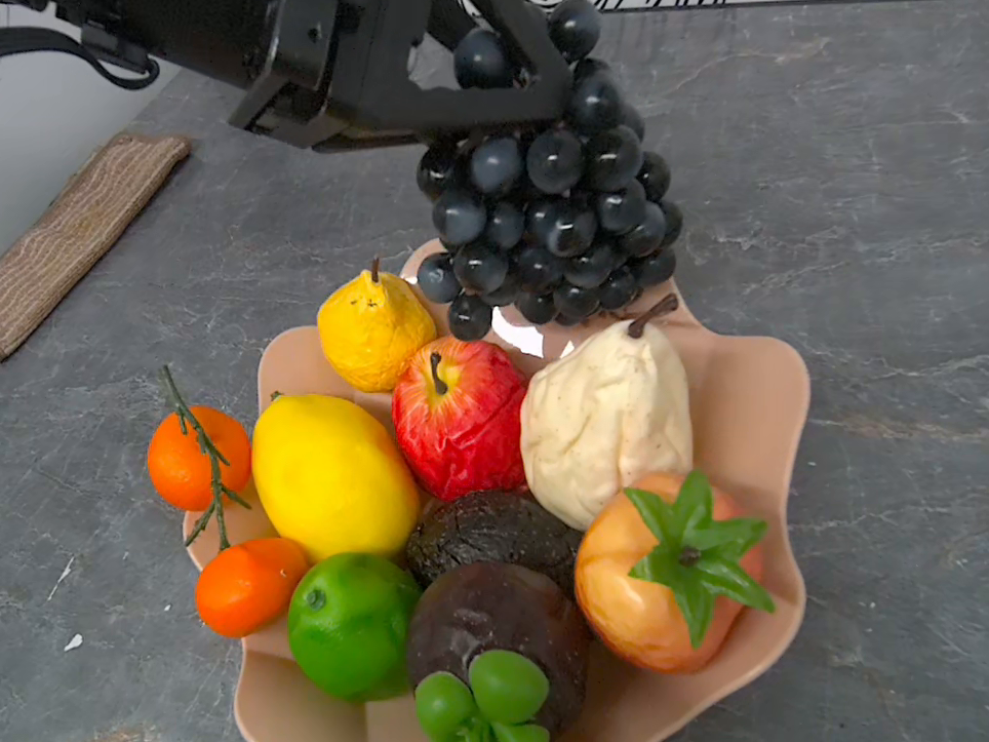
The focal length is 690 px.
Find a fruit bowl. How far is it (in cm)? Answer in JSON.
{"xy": [747, 372], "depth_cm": 27.0}
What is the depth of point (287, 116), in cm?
21.1
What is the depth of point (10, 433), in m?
0.492
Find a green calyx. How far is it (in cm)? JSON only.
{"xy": [480, 731], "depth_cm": 19.2}
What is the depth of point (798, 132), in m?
0.415
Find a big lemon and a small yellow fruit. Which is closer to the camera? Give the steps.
Big lemon: pixel (337, 491), depth ≈ 27.8 cm
Small yellow fruit: pixel (378, 324), depth ≈ 31.1 cm
Compare the depths: 27.8 < 31.1
Closer: big lemon
